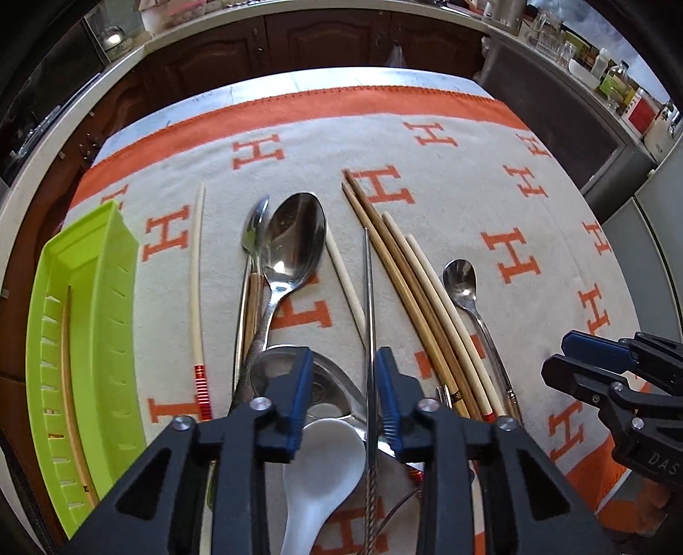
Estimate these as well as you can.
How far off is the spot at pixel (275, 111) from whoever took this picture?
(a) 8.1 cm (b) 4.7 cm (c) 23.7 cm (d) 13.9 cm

c

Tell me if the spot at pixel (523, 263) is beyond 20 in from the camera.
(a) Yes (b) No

b

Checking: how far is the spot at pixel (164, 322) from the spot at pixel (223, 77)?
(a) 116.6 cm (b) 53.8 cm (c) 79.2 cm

c

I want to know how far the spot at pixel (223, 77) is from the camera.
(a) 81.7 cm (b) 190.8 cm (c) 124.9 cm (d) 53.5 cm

d

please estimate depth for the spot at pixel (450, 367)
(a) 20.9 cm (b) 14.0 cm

b

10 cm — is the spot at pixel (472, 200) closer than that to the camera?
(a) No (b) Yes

a

